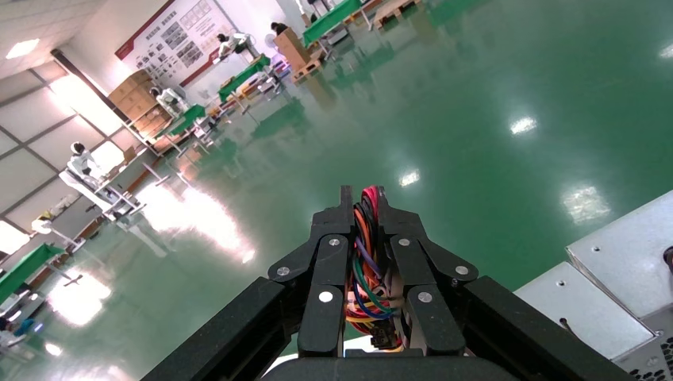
the surface at [180, 334]-the surface at [164, 128] closer to camera ... the surface at [180, 334]
the surface at [39, 314] camera depth ... 4.27 metres
measured depth of the surface at [182, 329] ... 2.27 metres
farther item, the surface at [107, 204] vs the surface at [28, 298] ... the surface at [107, 204]
